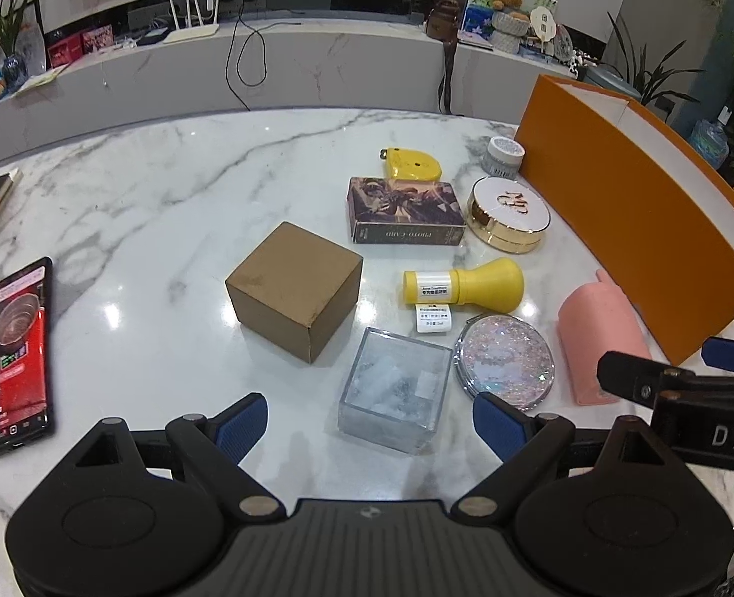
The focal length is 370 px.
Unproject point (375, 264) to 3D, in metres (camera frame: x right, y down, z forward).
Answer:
(0.007, -0.026, 0.279)

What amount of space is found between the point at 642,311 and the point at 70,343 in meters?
0.48

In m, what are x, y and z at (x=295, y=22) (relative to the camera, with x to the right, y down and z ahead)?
(-0.270, -1.042, 1.101)

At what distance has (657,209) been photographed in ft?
0.77

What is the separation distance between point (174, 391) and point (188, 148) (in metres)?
0.28

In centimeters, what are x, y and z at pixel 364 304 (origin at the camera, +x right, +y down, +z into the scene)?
(-0.2, 0.4, 25.6)

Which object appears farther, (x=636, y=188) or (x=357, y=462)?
(x=636, y=188)

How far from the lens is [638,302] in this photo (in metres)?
0.28

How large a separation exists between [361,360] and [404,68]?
4.295 ft

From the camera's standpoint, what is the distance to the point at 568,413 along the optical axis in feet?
0.72

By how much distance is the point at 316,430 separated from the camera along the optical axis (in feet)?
0.66

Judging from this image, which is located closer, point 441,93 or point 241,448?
point 241,448

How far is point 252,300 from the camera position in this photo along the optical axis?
19.9cm

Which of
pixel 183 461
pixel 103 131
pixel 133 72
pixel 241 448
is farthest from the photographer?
pixel 103 131

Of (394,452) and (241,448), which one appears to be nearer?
(241,448)

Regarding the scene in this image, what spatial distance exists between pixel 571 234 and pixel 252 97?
125.8 centimetres

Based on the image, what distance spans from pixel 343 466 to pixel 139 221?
0.27 meters

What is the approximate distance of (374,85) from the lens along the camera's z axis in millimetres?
1207

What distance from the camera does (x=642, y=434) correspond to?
0.07 metres

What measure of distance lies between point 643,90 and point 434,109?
1.09m

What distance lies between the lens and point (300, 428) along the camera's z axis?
0.658 ft

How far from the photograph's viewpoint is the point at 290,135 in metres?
0.38

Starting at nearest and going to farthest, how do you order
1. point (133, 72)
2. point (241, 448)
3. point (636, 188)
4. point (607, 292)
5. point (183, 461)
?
point (183, 461) → point (241, 448) → point (607, 292) → point (636, 188) → point (133, 72)
